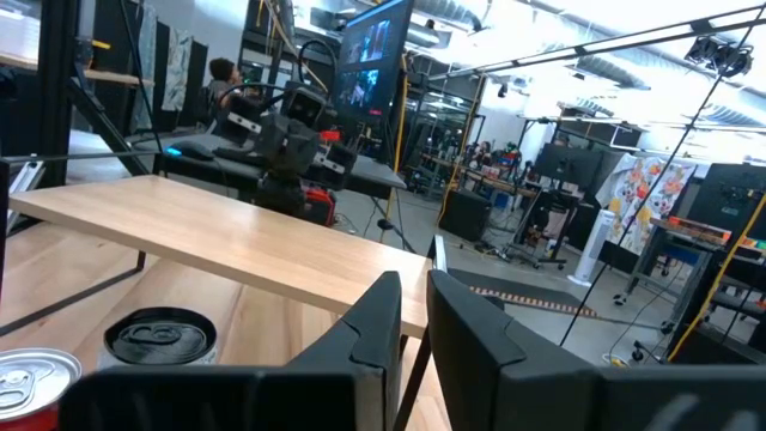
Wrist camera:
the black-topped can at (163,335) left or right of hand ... Left
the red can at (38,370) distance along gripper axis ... 5.9cm
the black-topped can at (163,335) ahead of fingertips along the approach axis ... 7.3cm
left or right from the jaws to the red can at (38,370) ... Left
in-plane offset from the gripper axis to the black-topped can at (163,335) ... Left: 12.6cm and down: 7.6cm
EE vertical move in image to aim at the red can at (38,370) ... Down
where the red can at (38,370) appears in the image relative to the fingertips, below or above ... Below
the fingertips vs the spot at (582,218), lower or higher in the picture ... Lower
